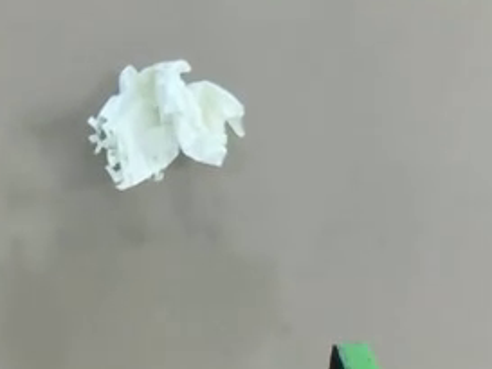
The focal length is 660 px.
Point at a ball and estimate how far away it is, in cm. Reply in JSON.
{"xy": [164, 121], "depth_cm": 30.3}
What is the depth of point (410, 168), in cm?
33.9
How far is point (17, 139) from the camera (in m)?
0.316
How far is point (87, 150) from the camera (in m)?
0.320
